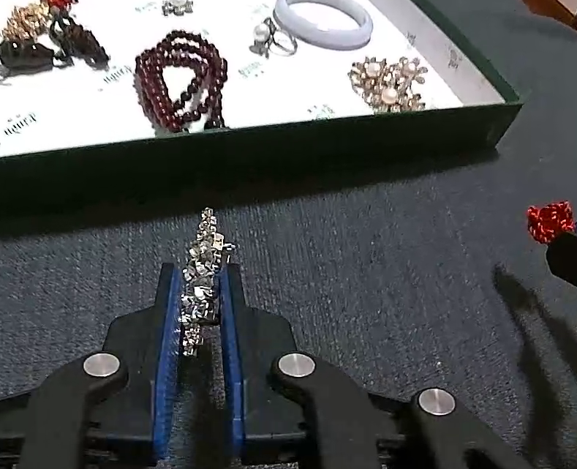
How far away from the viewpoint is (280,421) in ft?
0.24

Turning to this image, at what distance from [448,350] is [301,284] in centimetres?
6.6

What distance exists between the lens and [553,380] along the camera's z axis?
0.17 meters

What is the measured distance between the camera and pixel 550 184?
0.801 ft

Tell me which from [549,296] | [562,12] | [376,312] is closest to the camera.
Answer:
[376,312]

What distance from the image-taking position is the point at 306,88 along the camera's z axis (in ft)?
0.78

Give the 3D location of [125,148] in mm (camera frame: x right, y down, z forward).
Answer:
(-55, -29, 143)

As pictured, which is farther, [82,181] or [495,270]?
[495,270]

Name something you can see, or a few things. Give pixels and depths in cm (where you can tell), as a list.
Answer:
- ring (274,41)
- silver crystal bracelet (205,274)
- white bangle (322,17)
- green tray (172,175): 16.5 cm

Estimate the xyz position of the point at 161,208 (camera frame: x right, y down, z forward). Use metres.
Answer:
(-0.050, -0.010, 0.174)

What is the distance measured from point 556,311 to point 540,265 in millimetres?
26

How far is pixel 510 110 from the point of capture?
0.728ft

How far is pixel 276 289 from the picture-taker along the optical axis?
16.7cm

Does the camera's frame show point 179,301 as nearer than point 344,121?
Yes

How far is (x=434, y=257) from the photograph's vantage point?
0.635ft

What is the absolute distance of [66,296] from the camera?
0.473 ft

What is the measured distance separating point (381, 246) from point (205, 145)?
8.5 cm

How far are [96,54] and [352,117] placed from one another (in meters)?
0.14
